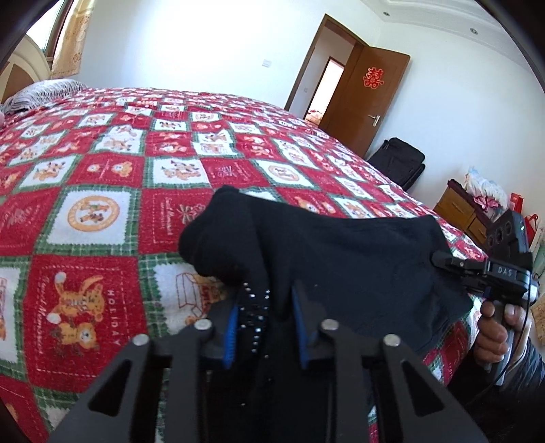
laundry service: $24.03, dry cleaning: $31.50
Prompt: Need the farther of the surface at column 291, row 235 and the point at column 399, row 160 from the camera.
Response: the point at column 399, row 160

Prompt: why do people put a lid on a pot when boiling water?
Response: a lid keeps the heat in so the water boils faster.

Prompt: Next, the distance between the point at column 399, row 160 and the open brown door at column 371, row 98. (in centimetres)
Response: 90.4 cm

Prompt: Which object, the point at column 347, row 252 or the open brown door at column 371, row 98, has more distance to the camera?
Response: the open brown door

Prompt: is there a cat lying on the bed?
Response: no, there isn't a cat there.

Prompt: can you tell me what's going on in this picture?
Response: a gripper is at a piece of dark fabric on a bed in a bright bedroom, with someone's hand holding a device on the right.

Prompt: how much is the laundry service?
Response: the laundry service costs $24.03.

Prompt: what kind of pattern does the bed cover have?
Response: it has a red and white patchwork of squares with green borders and little animal pictures.

